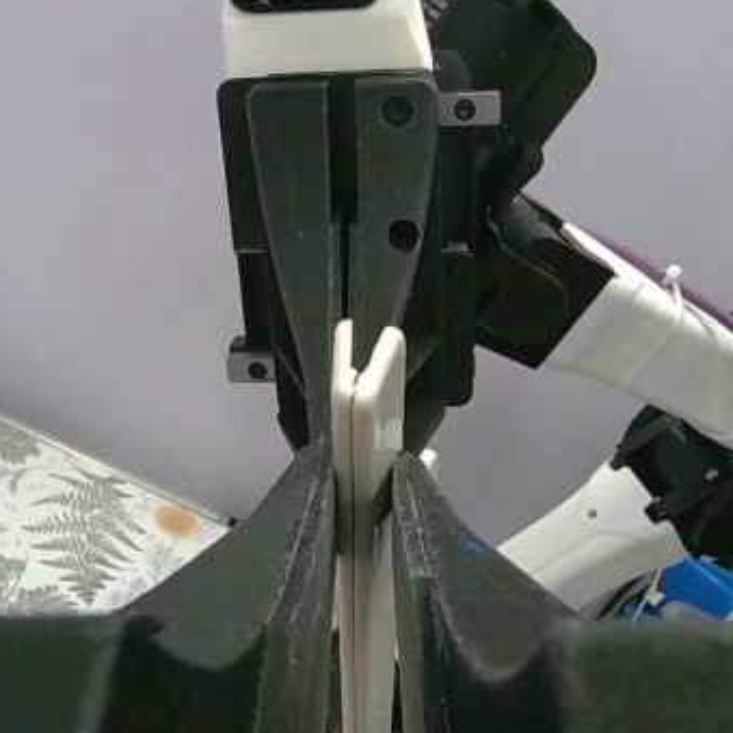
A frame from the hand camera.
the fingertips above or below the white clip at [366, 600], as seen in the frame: Above.
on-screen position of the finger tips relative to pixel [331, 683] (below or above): Above.
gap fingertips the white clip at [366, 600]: 2 cm.
